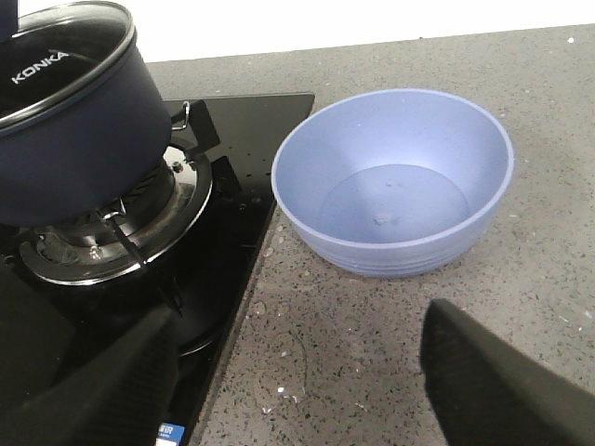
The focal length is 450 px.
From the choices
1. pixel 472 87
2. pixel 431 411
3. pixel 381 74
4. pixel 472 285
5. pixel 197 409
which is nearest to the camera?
pixel 431 411

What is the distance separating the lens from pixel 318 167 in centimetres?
35.0

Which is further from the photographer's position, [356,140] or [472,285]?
[356,140]

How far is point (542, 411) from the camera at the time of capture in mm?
67

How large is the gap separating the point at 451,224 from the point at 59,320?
293mm

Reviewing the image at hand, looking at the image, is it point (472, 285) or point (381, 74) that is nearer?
point (472, 285)

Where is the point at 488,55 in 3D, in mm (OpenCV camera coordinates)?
(190, -160, 465)

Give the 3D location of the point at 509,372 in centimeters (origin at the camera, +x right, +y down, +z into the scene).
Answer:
(3.6, 2.8, 8.0)

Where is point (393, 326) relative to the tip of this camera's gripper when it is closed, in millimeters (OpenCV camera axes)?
(58, 39, 170)

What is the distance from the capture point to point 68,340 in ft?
1.073

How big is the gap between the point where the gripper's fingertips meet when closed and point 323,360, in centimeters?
17.5

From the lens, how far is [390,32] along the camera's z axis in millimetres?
542

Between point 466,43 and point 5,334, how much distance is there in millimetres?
501

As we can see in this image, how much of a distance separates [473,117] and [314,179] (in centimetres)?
11.9

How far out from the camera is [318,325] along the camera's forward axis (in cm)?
29.8

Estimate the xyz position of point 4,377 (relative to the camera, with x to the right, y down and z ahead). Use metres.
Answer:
(-0.204, 0.113, 0.315)

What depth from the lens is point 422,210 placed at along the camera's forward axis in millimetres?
330

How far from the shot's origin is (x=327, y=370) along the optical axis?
10.91 inches

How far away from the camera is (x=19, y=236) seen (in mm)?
400

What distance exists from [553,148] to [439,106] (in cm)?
11.3

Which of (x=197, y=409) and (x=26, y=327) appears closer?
(x=197, y=409)

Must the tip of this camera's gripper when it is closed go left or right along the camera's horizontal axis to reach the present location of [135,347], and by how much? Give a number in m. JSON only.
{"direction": "left", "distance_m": 0.034}

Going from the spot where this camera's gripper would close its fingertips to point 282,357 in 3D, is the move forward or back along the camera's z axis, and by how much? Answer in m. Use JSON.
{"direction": "forward", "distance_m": 0.172}

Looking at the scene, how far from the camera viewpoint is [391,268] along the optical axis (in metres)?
0.258

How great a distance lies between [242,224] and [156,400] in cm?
27.5

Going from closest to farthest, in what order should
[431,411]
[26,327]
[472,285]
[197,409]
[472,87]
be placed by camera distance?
[431,411], [197,409], [472,285], [26,327], [472,87]

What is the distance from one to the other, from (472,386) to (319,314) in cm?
21.8
